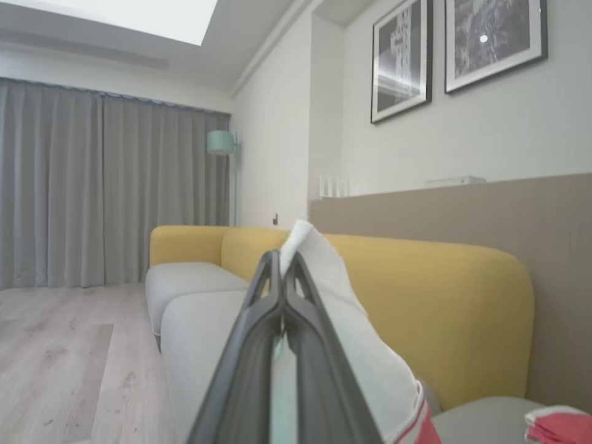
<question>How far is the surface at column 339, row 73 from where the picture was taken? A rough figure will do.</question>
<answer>Looks like 7ft.</answer>
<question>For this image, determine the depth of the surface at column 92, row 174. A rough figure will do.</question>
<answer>About 10ft.</answer>
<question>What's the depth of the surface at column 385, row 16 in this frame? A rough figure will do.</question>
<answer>It's about 6ft away.</answer>
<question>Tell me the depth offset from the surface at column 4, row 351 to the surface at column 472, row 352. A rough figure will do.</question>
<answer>About -2ft.</answer>
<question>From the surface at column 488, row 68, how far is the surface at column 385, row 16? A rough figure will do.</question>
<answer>Somewhere around 3ft.</answer>
